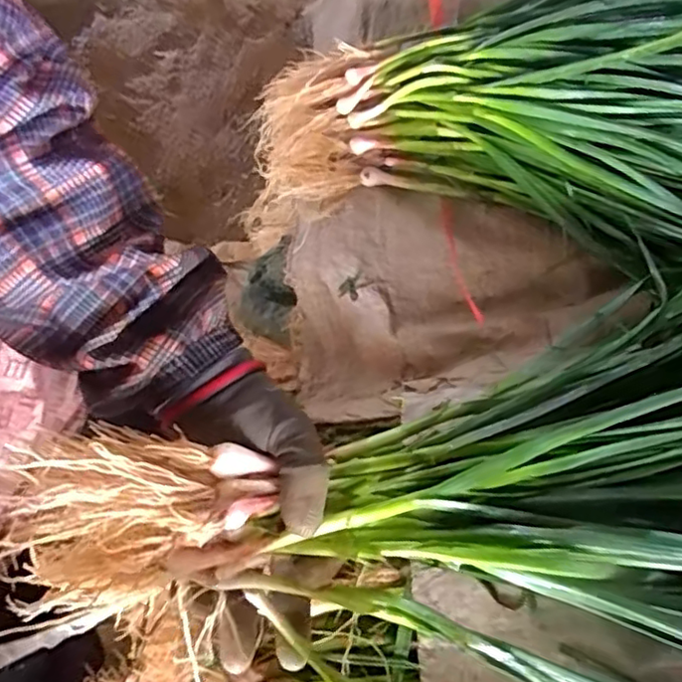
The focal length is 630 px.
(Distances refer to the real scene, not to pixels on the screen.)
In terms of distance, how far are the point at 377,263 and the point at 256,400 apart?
0.937 feet

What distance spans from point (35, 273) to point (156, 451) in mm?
107

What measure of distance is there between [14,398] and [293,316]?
0.25 meters

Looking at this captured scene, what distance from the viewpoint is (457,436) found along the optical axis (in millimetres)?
388

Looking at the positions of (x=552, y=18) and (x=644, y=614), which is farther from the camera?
(x=552, y=18)

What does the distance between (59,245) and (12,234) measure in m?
0.02

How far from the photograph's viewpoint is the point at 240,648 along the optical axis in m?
0.35

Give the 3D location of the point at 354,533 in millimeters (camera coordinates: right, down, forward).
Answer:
(9, 103, 343)

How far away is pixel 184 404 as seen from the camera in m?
0.36

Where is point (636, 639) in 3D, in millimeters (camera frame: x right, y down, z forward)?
(192, 193, 394)

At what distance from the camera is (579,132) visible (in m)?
0.53

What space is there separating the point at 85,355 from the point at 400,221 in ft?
1.17

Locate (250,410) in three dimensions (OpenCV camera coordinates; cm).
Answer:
(-4.8, 3.7, 35.2)

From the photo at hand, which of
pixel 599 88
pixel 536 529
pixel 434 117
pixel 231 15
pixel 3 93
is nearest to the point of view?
pixel 3 93

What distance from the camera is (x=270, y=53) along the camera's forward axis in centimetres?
162.6

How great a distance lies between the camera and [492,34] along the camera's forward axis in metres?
0.58

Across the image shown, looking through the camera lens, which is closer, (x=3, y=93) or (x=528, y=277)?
(x=3, y=93)

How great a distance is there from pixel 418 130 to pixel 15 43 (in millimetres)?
377

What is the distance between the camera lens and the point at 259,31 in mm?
1663

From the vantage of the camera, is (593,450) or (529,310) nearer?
(593,450)

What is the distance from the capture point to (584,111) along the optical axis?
52.6 centimetres

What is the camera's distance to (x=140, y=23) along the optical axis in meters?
1.75

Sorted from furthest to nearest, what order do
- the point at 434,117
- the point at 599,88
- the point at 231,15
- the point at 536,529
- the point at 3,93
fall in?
the point at 231,15, the point at 434,117, the point at 599,88, the point at 536,529, the point at 3,93
